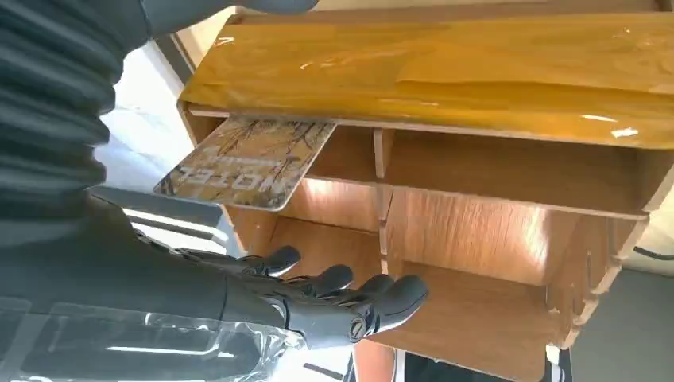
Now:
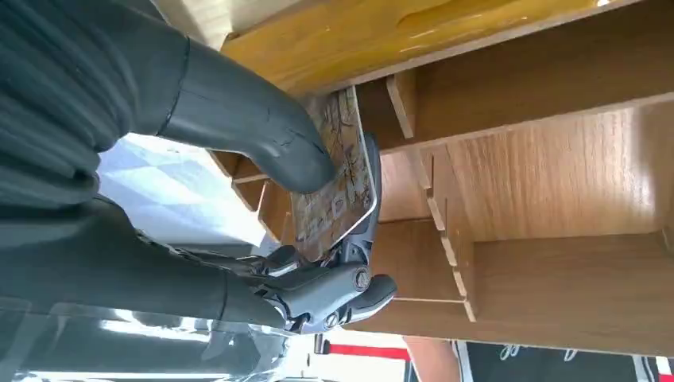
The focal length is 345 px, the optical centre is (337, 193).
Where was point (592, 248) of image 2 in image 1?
[500, 290]
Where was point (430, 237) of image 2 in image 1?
[368, 248]
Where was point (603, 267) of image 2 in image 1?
[503, 308]
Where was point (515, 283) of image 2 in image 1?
[429, 306]
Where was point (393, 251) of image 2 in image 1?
[331, 254]
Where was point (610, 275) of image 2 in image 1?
[506, 316]
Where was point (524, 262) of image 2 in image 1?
[442, 289]
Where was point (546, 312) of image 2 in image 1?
[447, 336]
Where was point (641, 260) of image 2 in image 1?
[533, 309]
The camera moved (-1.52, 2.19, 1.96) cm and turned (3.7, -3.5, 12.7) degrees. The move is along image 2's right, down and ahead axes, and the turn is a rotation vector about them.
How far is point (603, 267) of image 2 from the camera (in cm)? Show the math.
Same point in image 1: (503, 308)
Lens distortion: small
Without the rotation = (503, 308) rotated by (-3.7, 3.5, -12.7) degrees = (559, 293)
Parallax in x = 559 - 603 = -44 px
Pixels from centre = 559 - 337 = 222 px
Depth = (focal length * move right - pixels from centre * move ahead) / parallax = (345 * (-1.52) - 222 * 1.96) / (-44) = (-524.4 - 435.12) / (-44) = -959.52 / (-44) = 21.8 cm
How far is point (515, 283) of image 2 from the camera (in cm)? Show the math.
Same point in image 1: (429, 306)
Lens distortion: small
Without the rotation = (429, 306) rotated by (-3.7, 3.5, -12.7) degrees = (480, 307)
Parallax in x = 480 - 515 = -35 px
Pixels from centre = 480 - 337 = 143 px
Depth = (focal length * move right - pixels from centre * move ahead) / parallax = (345 * (-1.52) - 143 * 1.96) / (-35) = (-524.4 - 280.28) / (-35) = -804.68 / (-35) = 23.0 cm
